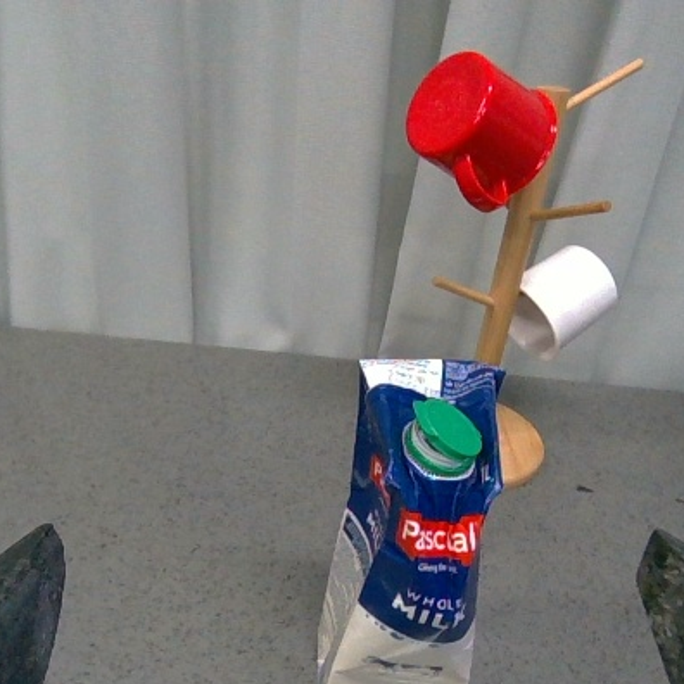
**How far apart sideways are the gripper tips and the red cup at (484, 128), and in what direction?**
Around 11.0 cm right.

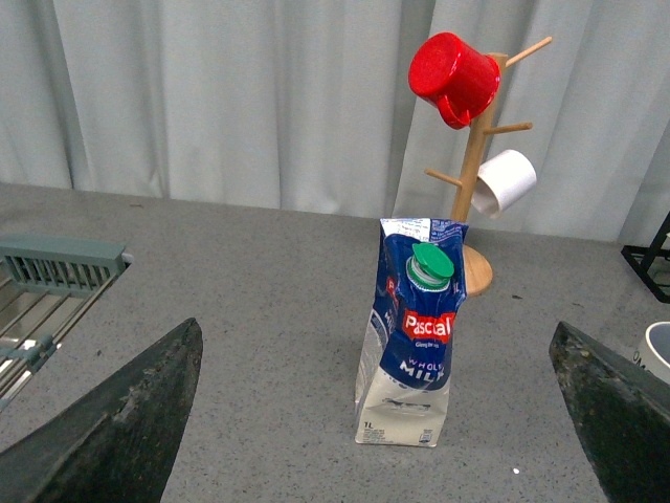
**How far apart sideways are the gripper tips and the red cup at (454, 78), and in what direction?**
Around 10.8 cm right.

